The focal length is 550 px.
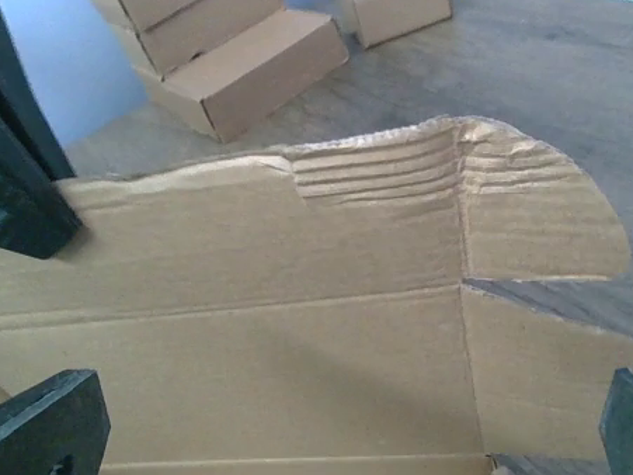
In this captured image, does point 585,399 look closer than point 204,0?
Yes

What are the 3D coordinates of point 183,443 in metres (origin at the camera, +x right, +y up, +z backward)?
(-0.052, -0.080, -0.222)

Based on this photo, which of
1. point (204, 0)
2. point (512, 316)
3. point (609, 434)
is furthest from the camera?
point (204, 0)

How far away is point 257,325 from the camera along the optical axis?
165 mm

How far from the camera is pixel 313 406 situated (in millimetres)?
192

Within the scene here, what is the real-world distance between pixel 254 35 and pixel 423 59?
19.3 cm

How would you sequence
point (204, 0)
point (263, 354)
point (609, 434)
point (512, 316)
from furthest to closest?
point (204, 0)
point (263, 354)
point (512, 316)
point (609, 434)

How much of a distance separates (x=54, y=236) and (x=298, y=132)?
1.360ft

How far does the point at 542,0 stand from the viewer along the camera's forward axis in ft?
1.943

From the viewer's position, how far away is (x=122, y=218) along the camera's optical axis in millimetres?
143

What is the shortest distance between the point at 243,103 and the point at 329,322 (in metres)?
0.439

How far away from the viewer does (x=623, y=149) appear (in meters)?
0.390

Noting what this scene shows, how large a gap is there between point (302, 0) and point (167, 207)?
80.5 centimetres

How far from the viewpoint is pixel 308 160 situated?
12.3cm

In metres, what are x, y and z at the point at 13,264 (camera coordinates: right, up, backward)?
(-0.086, -0.008, -0.161)

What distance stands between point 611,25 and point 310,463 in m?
0.508

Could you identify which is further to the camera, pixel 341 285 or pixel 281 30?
pixel 281 30

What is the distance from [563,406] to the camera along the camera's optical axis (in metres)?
0.162

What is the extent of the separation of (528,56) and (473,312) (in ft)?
1.473

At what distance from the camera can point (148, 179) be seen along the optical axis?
0.135 metres

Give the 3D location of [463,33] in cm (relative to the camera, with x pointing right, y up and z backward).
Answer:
(16.4, 22.7, -58.9)

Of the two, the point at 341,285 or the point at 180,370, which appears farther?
the point at 180,370

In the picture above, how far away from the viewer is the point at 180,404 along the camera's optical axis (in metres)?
0.201
